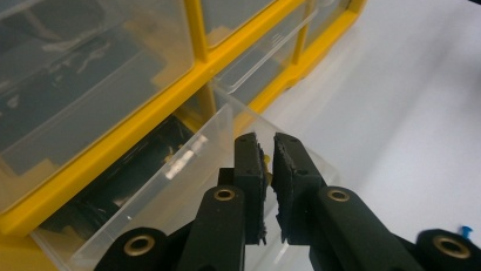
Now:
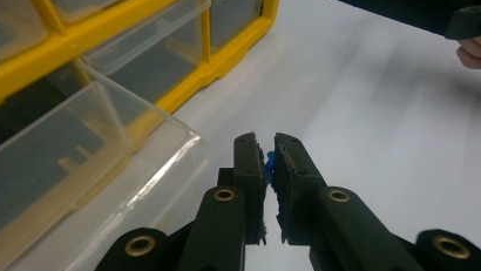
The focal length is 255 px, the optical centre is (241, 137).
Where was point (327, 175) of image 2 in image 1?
[415, 190]
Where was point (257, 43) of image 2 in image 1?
[338, 39]
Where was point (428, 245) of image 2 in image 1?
on the gripper
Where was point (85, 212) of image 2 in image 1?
[188, 207]
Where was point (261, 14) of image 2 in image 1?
[347, 8]
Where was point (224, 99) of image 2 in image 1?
[307, 101]
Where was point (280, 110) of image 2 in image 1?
[365, 117]
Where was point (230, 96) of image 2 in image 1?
[313, 98]
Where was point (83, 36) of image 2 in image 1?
[220, 61]
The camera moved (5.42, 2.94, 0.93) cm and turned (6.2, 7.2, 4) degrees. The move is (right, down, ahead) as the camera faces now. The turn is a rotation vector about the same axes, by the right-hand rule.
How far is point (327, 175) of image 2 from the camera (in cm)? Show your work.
Same point in image 1: (415, 190)
Lens distortion: small
Without the rotation = (415, 190) rotated by (-6.2, -7.2, -4) degrees = (379, 204)
Disparity in x = 379 - 327 = 52 px
Pixels from centre = 379 - 241 = 138 px
Depth = (focal length * move right - pixels from centre * move ahead) / disparity = (255 * 5.42 - 138 * 0.93) / 52 = (1382.1 - 128.34) / 52 = 1253.76 / 52 = 24.1 cm
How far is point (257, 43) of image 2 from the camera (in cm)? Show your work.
Same point in image 1: (338, 39)
Lens distortion: small
Without the rotation = (338, 39) rotated by (-6.2, -7.2, -4) degrees = (295, 68)
Disparity in x = 295 - 257 = 38 px
Pixels from centre = 295 - 241 = 54 px
Depth = (focal length * move right - pixels from centre * move ahead) / disparity = (255 * 5.42 - 54 * 0.93) / 38 = (1382.1 - 50.22) / 38 = 1331.88 / 38 = 35.0 cm
